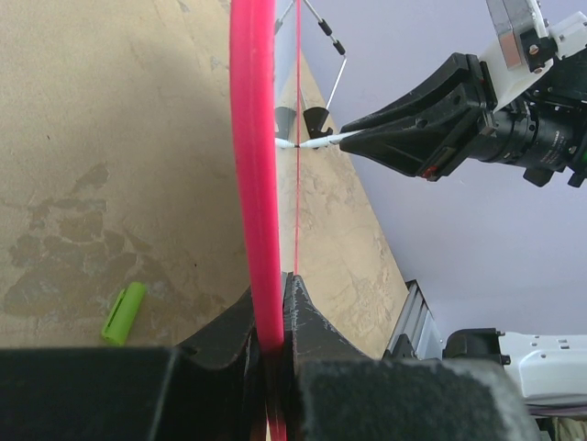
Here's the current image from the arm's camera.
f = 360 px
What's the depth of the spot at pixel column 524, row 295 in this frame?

685 mm.

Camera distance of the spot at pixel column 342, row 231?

564 mm.

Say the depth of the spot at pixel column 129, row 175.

272 mm.

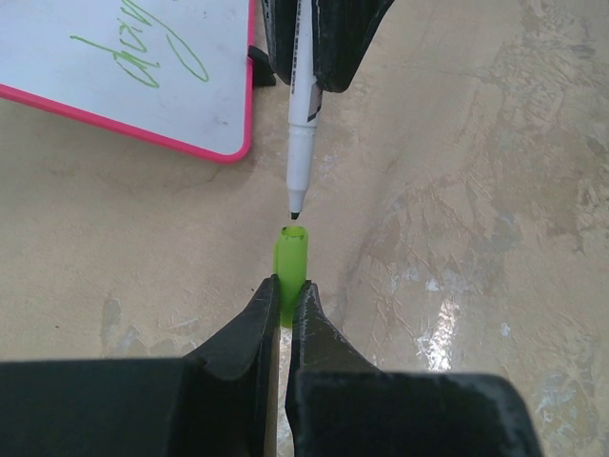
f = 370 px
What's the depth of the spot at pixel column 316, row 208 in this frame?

291 mm.

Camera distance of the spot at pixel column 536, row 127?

326 mm.

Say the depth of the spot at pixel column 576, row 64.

362 mm.

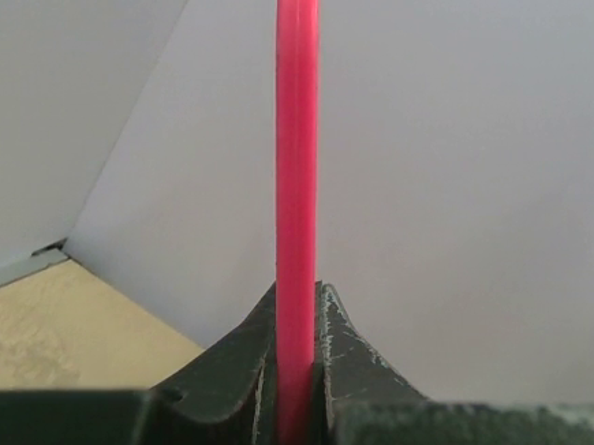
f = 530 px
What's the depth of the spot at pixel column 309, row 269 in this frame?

89 mm.

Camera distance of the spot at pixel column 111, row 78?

577 mm.

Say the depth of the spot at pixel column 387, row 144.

593 mm.

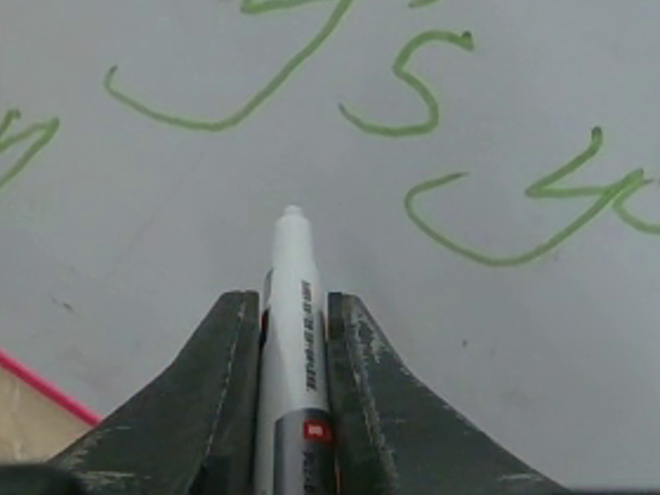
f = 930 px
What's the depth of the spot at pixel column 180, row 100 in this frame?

271 mm.

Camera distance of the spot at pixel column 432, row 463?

83 mm.

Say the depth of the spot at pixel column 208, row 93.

267 mm.

